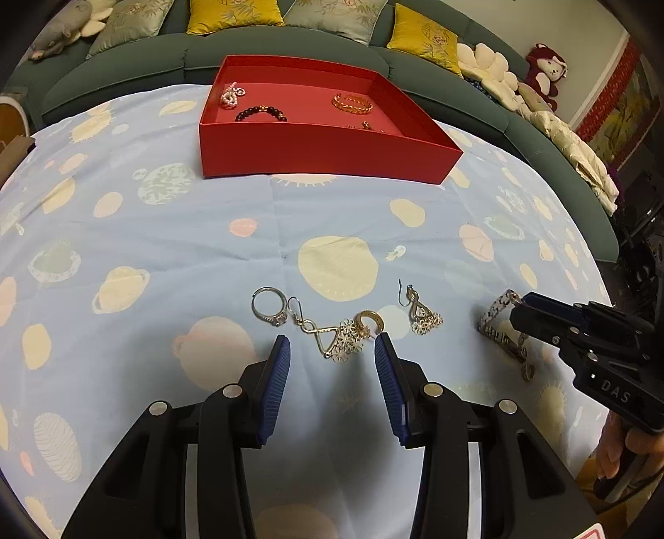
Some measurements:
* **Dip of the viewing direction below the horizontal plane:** 56°
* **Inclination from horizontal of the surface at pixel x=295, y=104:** 1°
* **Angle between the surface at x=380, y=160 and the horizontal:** 89°
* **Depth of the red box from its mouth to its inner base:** 0.048 meters
